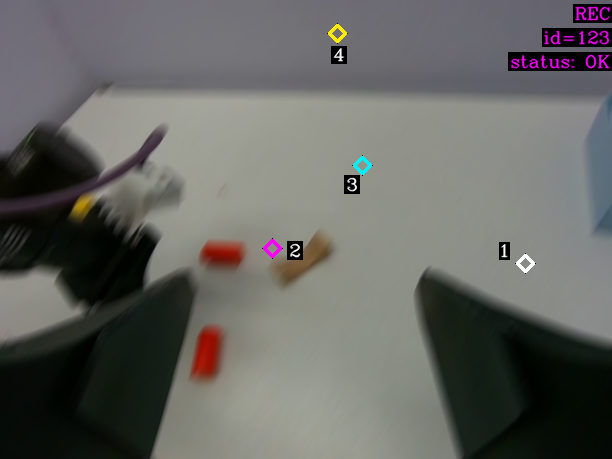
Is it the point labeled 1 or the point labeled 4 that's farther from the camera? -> The point labeled 4
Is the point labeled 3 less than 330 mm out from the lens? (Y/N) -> N
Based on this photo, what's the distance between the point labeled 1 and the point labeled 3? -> 255 mm
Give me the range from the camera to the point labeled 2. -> 506 mm
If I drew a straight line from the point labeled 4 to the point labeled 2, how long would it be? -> 409 mm
